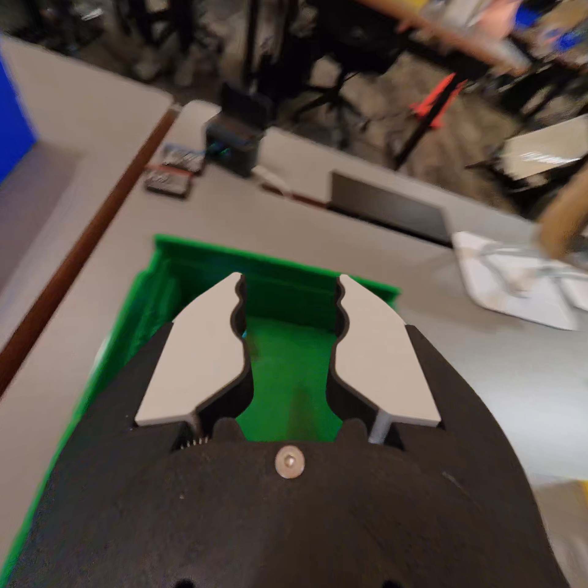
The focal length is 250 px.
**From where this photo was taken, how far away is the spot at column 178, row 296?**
23.8 centimeters.

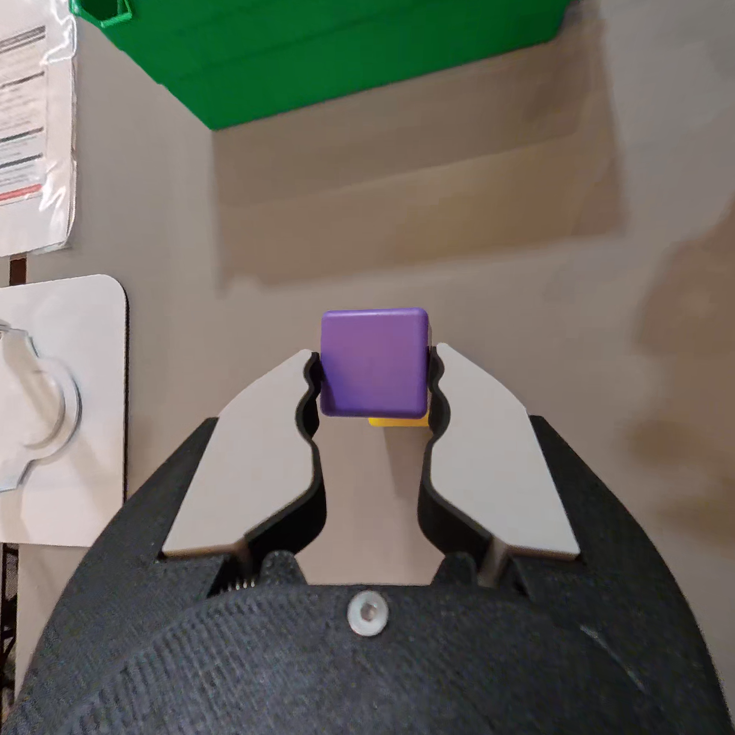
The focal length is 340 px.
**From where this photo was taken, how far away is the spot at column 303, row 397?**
10.0 centimeters.

